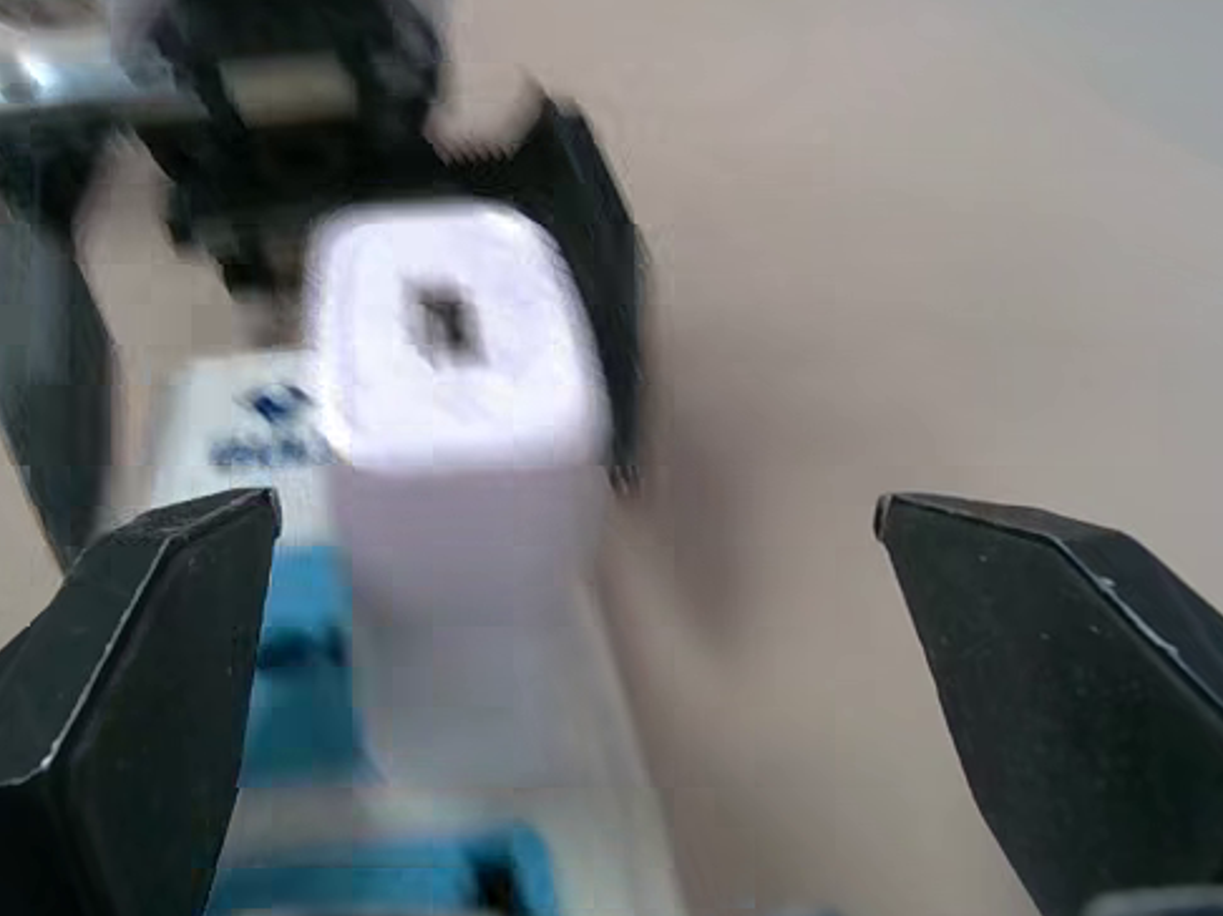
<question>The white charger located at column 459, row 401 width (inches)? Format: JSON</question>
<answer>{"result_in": 1.0}</answer>
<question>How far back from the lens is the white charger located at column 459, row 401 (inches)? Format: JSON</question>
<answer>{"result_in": 3.7}</answer>
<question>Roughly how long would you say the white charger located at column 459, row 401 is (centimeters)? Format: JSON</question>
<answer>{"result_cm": 6.4}</answer>
